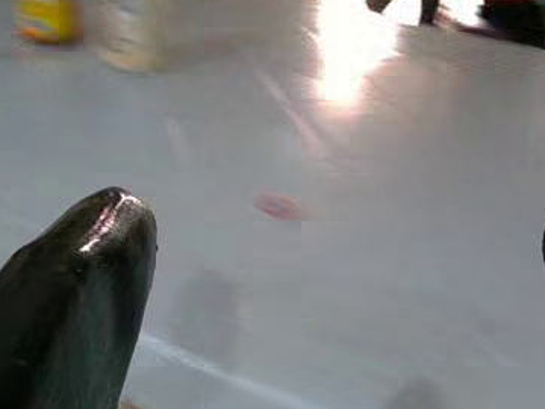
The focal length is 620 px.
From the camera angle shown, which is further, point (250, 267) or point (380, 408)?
point (250, 267)

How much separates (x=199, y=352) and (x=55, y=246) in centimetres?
20.6

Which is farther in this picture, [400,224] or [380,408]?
[400,224]

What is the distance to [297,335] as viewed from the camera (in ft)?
0.958

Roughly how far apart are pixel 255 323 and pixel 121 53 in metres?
0.339

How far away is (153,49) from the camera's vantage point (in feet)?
1.800

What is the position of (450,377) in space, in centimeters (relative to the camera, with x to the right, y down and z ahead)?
(8.1, 7.9, 27.7)

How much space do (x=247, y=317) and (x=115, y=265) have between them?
220 millimetres

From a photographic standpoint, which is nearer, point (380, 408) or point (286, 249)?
point (380, 408)

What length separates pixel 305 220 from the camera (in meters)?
0.383

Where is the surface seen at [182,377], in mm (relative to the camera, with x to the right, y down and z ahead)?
(-40, 78, 279)

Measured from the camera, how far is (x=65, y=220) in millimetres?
89

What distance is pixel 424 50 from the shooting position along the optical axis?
0.871 m

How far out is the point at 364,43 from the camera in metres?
0.867

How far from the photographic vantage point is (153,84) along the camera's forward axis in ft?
1.826

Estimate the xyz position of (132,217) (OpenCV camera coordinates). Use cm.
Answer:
(-2.1, 0.2, 9.5)

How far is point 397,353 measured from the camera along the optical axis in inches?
11.31

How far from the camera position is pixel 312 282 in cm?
32.8

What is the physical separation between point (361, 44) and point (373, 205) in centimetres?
50.8

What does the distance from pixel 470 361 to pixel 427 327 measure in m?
0.027

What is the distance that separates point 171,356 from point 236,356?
0.029 metres
